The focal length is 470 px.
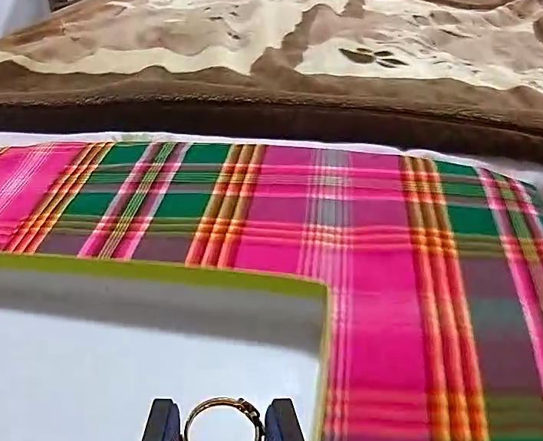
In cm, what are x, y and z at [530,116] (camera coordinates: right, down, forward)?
(29.8, -12.8, 47.8)

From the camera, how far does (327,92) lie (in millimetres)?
618

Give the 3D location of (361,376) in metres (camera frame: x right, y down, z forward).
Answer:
(0.045, 0.074, 0.217)

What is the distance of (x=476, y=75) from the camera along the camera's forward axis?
79.5cm

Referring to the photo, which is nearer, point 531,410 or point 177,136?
point 531,410

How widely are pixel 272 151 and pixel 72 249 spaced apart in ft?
0.60

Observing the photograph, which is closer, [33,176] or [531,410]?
[531,410]

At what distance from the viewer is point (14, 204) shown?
13.97 inches

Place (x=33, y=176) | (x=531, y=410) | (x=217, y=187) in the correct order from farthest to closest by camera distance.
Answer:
1. (x=33, y=176)
2. (x=217, y=187)
3. (x=531, y=410)

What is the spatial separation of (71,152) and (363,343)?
1.061 feet

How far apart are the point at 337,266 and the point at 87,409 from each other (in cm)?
16.5

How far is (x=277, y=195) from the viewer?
13.56 inches

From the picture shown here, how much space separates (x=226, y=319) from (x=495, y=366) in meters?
0.14

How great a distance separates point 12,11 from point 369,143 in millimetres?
2146

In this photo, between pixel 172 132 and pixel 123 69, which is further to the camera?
pixel 123 69

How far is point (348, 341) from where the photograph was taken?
0.23 metres

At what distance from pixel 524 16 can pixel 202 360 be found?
61.52 inches

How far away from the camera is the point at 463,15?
124.7 cm

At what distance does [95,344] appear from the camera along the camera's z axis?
0.762 feet

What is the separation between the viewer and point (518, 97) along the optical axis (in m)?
0.65

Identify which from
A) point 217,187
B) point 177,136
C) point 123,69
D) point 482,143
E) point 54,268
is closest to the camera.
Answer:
point 54,268

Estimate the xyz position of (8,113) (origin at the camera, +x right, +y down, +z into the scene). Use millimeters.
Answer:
(-359, -163, 579)

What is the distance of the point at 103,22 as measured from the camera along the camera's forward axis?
1075mm
